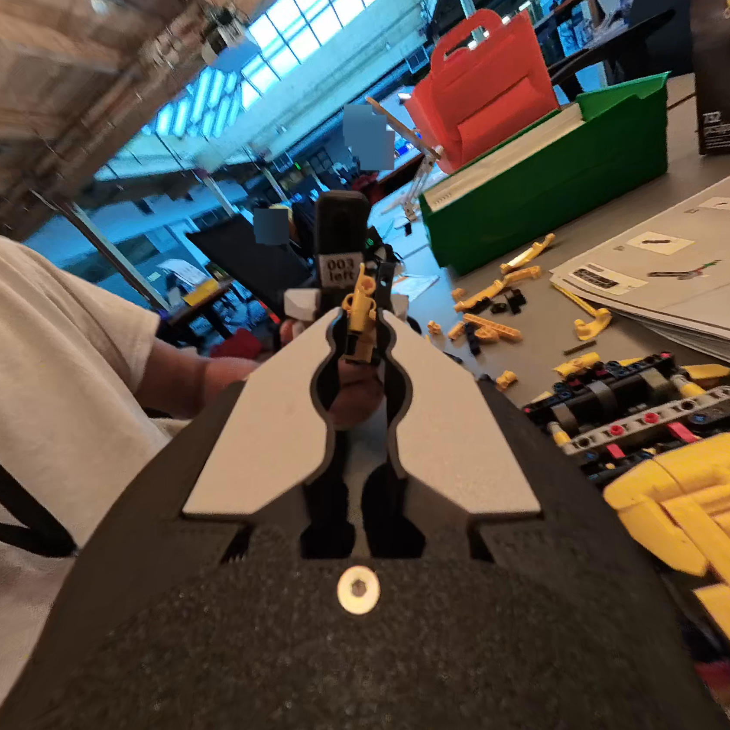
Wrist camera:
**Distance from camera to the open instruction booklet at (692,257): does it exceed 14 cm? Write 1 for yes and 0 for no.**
1

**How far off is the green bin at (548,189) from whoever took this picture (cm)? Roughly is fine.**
42 cm.

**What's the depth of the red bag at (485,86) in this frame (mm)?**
804 mm.

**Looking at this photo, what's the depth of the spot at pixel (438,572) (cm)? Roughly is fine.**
5 cm.

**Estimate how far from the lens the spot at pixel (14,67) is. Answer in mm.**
3322 mm.

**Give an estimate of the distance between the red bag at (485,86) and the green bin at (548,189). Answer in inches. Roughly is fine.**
24 in.

